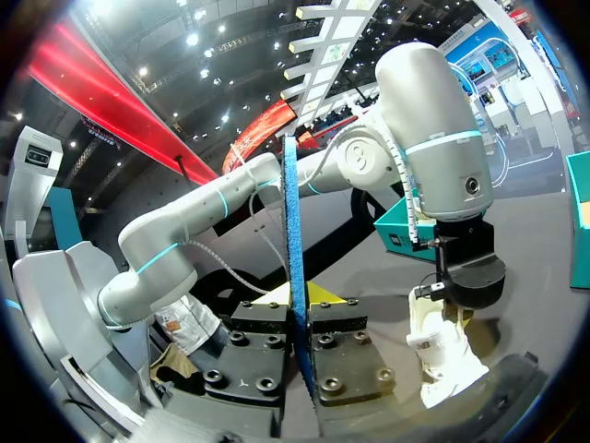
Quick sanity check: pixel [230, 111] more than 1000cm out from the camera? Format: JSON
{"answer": false}
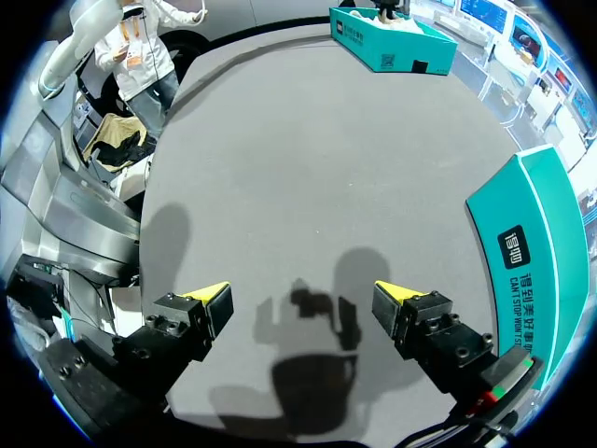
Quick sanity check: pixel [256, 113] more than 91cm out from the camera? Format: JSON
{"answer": false}
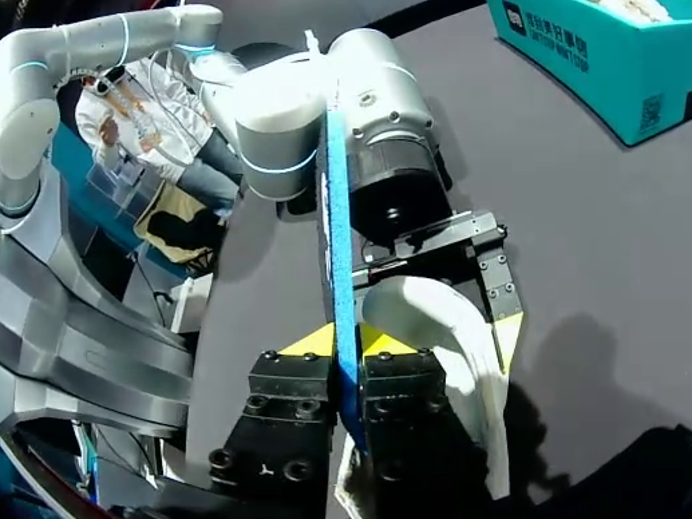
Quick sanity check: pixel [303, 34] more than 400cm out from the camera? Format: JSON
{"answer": false}
